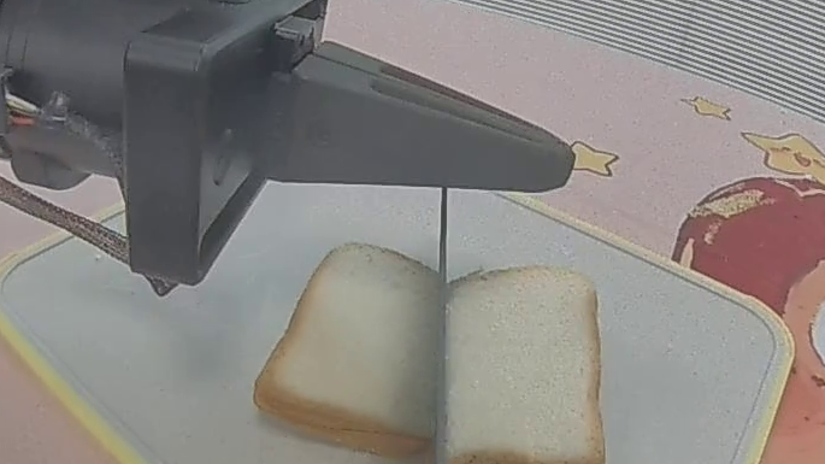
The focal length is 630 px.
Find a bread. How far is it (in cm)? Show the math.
Position in the image: (512, 375)
Opposite edges: (446, 375), (601, 375)
Apparent size = 601 - 446 = 155 px
Actual size ≈ 4.6 cm
Depth = focal length × actual size / apparent size = 630 × 4.6 / 155 = 18.7 cm
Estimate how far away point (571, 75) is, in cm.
42.4
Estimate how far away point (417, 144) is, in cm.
14.8
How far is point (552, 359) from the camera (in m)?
0.185
